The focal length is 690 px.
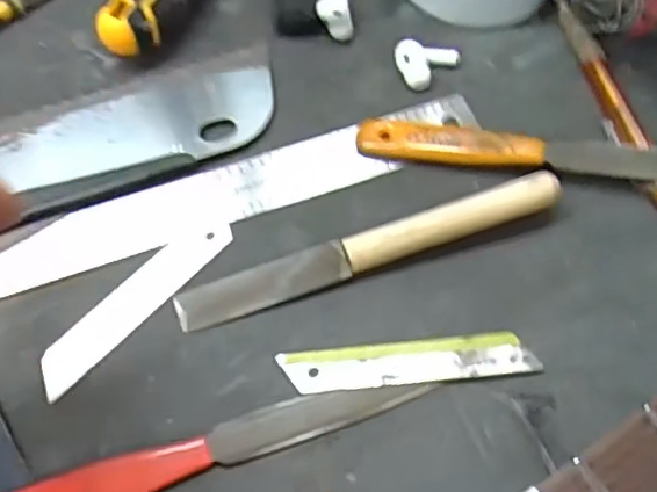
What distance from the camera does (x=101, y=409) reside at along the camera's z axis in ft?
0.893

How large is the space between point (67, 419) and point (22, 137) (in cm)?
13.3

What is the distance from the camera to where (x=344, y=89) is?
344mm

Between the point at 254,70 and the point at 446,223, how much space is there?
12.9cm

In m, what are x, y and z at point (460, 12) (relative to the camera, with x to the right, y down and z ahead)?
(0.070, -0.125, 0.367)

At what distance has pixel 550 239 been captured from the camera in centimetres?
30.7

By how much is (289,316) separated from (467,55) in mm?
169

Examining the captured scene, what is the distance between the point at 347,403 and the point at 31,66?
22.8 cm

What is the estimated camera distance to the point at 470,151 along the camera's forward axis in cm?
31.7

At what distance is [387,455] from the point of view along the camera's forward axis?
26.8 centimetres

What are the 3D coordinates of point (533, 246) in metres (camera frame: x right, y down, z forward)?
(0.091, 0.000, 0.305)

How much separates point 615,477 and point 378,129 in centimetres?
18.0

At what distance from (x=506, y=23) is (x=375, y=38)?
0.234 ft

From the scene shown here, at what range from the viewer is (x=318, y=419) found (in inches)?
10.64

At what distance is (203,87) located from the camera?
0.338 metres

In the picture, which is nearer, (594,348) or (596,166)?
(594,348)

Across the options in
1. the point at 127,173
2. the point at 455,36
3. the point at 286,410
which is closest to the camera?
the point at 286,410

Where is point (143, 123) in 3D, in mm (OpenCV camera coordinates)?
(-88, -58, 326)

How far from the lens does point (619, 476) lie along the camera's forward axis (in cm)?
23.8

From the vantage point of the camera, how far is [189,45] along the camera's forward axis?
35.2cm

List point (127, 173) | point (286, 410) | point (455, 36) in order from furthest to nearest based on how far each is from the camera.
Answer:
point (455, 36), point (127, 173), point (286, 410)

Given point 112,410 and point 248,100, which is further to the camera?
point 248,100
